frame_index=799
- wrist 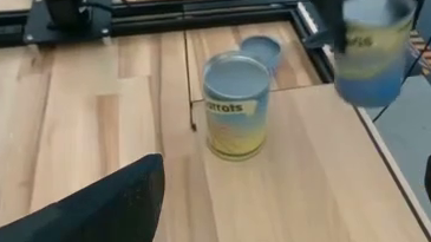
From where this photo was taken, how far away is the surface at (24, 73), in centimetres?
59.0 centimetres.
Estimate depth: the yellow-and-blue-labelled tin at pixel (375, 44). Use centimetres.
I'd say 31.4 centimetres.
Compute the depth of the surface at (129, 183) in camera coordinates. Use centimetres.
Maybe 8.8 centimetres.
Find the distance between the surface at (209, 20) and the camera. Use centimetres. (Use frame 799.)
Roughly 65.9 centimetres from the viewpoint.
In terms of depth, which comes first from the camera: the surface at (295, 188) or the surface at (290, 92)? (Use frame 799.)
It's the surface at (295, 188).
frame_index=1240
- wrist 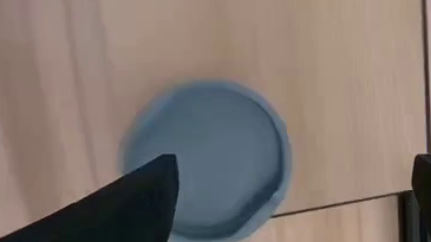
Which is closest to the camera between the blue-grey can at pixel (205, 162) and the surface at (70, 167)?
The closer one is the blue-grey can at pixel (205, 162).
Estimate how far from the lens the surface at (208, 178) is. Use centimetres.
14.9 centimetres.
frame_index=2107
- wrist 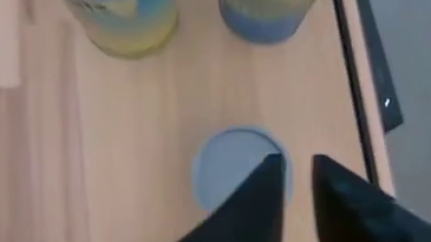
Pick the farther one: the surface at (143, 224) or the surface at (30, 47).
The surface at (30, 47) is farther.
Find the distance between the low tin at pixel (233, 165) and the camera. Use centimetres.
26.8 centimetres, roughly.
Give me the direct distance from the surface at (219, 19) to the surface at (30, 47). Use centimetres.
Straight line: 15.5 centimetres.
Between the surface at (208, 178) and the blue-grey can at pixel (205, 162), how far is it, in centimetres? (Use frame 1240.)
Somewhere around 0.6 centimetres.
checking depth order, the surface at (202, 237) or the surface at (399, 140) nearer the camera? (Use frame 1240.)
The surface at (202, 237) is closest.
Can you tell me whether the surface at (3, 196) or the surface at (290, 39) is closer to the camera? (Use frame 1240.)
Closer: the surface at (290, 39)
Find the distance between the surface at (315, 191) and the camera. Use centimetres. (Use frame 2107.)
I'd estimate 9.9 centimetres.
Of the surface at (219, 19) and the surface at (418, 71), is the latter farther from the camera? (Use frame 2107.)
Yep.
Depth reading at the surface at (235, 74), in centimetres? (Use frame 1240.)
About 22.6 centimetres.
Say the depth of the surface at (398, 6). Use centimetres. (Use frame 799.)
The camera is 30.7 centimetres from the surface at (398, 6).
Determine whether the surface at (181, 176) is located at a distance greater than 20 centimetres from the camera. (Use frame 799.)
Yep.
